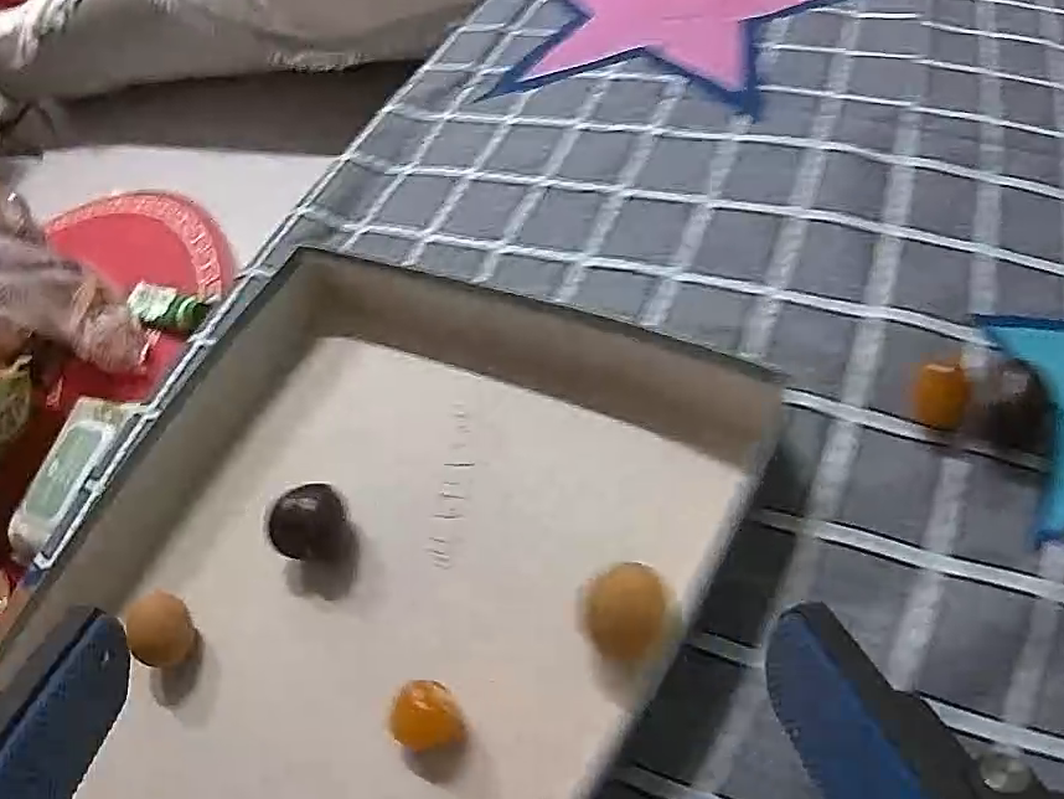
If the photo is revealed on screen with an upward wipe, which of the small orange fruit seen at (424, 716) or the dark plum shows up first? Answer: the small orange fruit
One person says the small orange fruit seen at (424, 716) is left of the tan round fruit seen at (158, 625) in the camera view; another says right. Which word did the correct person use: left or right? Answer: right
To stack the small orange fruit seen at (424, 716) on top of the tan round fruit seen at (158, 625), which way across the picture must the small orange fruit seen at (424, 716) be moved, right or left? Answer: left
